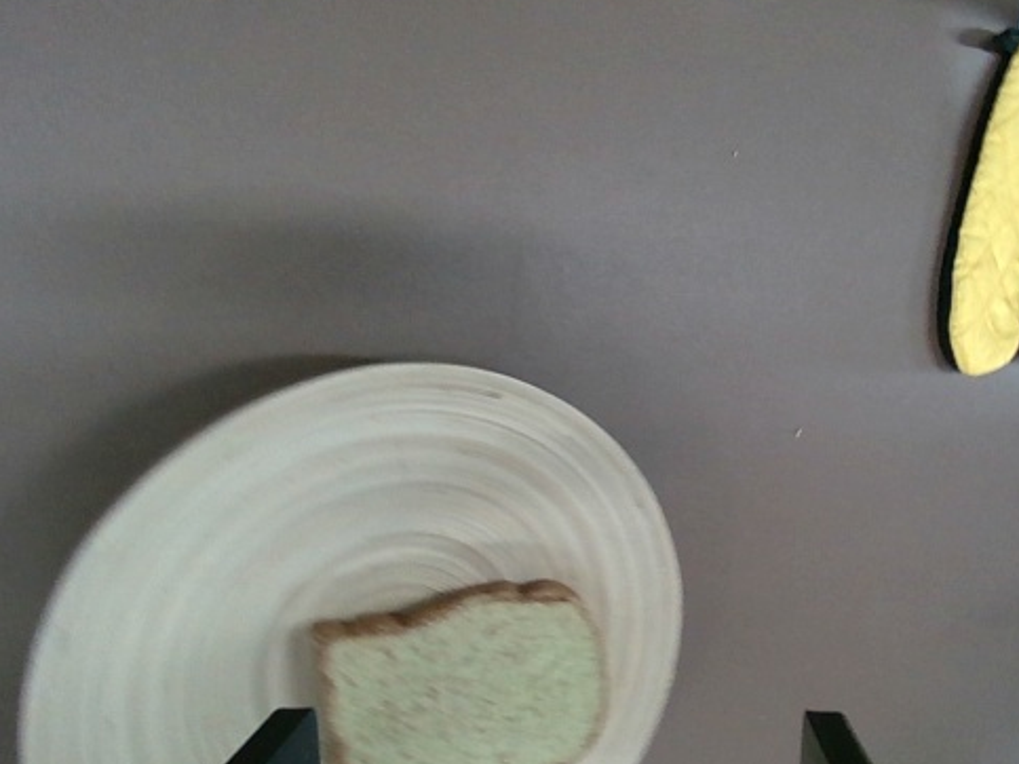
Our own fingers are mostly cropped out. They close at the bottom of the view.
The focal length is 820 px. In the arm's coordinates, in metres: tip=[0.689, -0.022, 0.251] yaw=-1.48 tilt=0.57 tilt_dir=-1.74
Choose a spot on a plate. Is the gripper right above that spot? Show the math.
Plate: at (368, 488)
Spot straight below the gripper: (313, 501)
Offset right in the picture ≈ 0.024 m
Offset up in the picture ≈ 0.001 m
Picture right, in the arm's axes = (cos(yaw), sin(yaw)) = (cos(-1.48), sin(-1.48)) = (0.091, -0.996)
Picture up, in the arm's axes = (-sin(yaw), cos(yaw)) = (0.996, 0.091)
Move = offset right * picture right + offset up * picture up = 0.024 * (0.091, -0.996) + 0.001 * (0.996, 0.091) = (0.003, -0.024) m
Goal = tip + move = (0.689, -0.022) + (0.003, -0.024) = (0.692, -0.046) m
Distance to move = sqrt(0.003^2 + (-0.024)^2) = 0.024 m
Lined up (within 0.02 m)? 0.024 >= 0.02, so no
